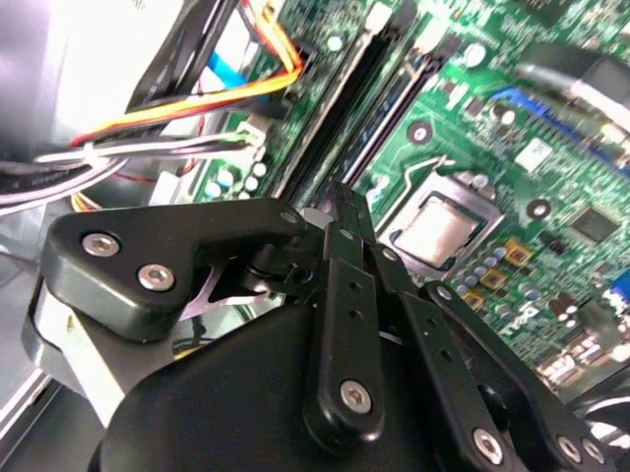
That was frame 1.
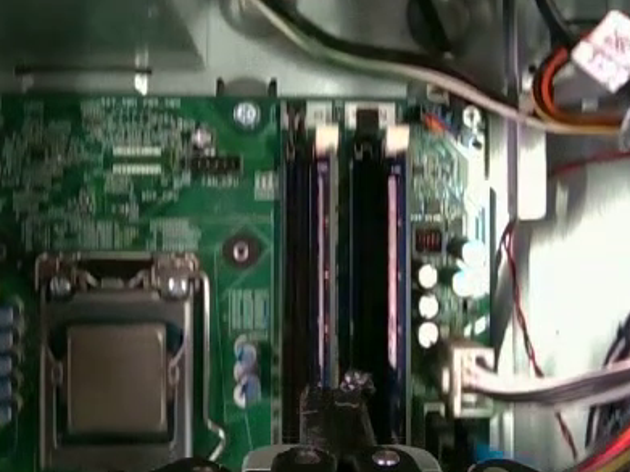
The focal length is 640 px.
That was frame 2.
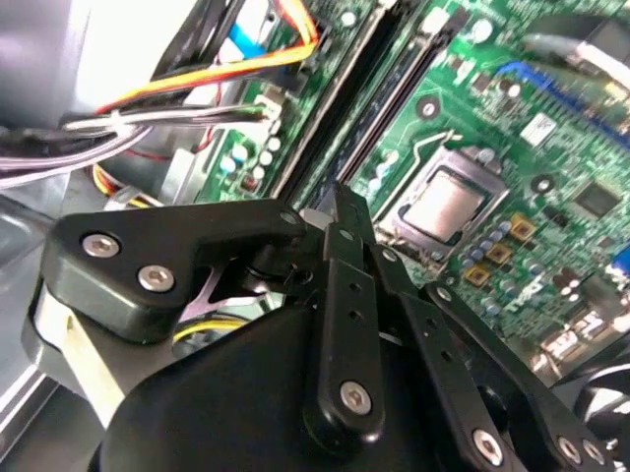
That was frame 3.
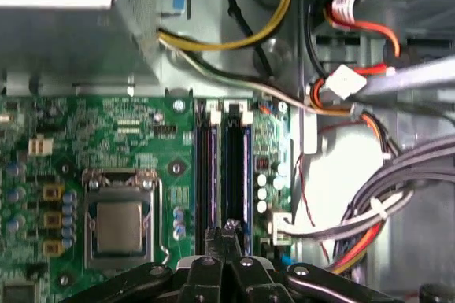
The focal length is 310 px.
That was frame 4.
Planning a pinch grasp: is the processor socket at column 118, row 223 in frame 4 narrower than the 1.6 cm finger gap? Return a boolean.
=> false
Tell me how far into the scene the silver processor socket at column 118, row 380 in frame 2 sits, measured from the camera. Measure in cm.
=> roughly 19.3 cm
